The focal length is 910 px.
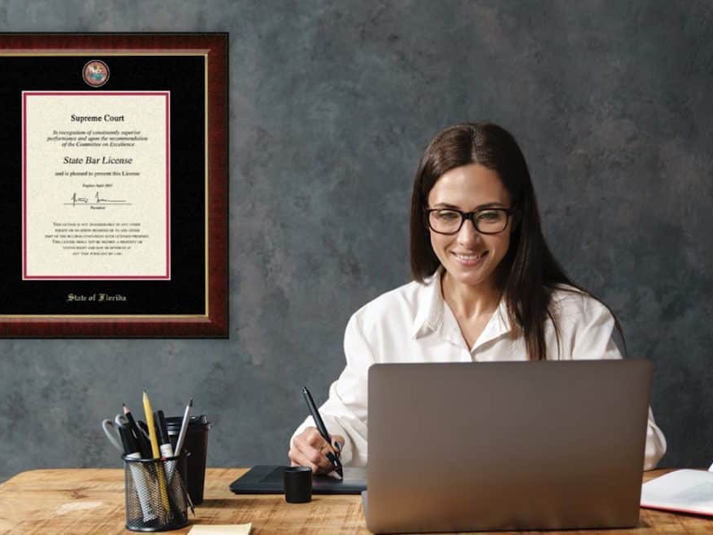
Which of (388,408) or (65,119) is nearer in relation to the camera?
(388,408)

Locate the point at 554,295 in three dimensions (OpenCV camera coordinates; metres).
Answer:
(0.50, 0.07, 2.28)

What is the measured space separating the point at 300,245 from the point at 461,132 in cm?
94

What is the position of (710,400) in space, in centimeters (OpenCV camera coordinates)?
(117, 44, 302)

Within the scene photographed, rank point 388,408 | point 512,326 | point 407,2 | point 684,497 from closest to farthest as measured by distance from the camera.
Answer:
point 388,408
point 684,497
point 512,326
point 407,2

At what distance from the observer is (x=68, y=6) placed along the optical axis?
302cm

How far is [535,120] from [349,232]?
720mm

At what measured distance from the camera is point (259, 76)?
302 cm

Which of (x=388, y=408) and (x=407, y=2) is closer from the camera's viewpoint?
(x=388, y=408)

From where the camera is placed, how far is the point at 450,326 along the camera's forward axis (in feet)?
7.46

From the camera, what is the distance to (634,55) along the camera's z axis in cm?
301

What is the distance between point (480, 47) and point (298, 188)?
2.51 feet

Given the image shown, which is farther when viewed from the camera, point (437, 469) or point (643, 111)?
point (643, 111)

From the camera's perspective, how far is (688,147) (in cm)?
301

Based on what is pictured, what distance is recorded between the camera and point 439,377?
1.26 meters

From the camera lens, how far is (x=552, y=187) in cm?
301

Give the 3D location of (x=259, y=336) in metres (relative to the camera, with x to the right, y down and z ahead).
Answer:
(-0.33, 0.23, 3.04)

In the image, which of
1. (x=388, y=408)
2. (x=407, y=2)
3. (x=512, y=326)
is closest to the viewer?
(x=388, y=408)

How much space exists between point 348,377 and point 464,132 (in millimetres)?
677

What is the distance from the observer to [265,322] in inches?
120

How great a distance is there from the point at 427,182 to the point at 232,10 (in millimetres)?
1162

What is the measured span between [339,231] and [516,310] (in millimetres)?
961

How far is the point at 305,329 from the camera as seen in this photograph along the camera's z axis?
9.98 feet
